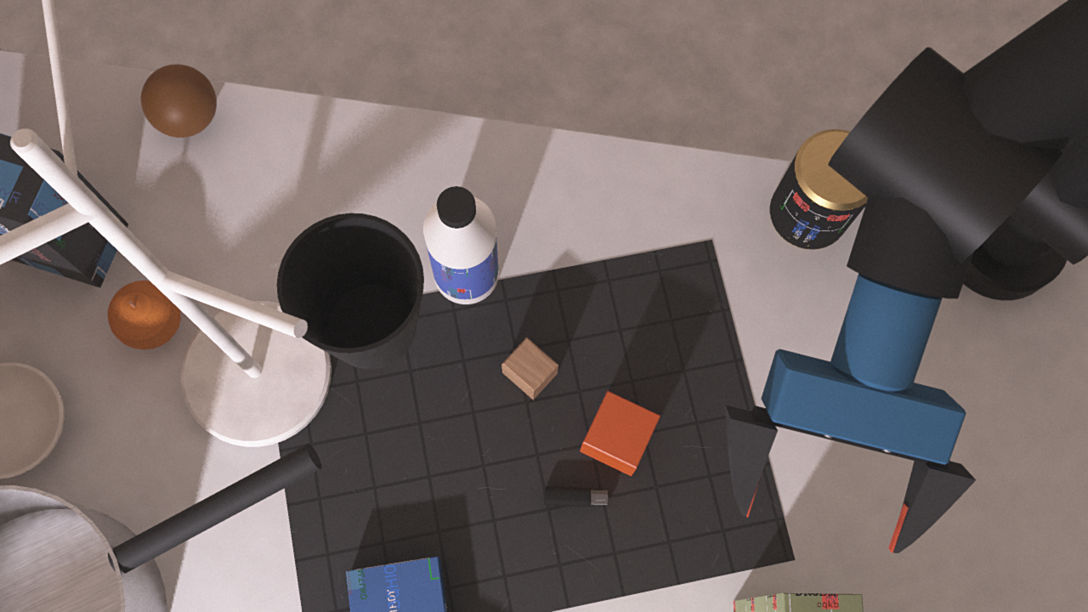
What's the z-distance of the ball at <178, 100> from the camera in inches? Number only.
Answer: 40.1
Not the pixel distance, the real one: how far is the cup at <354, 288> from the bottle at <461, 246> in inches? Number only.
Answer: 5.2
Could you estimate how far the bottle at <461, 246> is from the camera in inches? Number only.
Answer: 35.6
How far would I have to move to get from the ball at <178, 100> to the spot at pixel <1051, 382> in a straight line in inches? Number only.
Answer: 32.4
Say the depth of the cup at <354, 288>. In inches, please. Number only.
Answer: 31.4
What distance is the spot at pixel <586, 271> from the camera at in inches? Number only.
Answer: 41.2
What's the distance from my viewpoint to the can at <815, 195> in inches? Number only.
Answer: 37.6
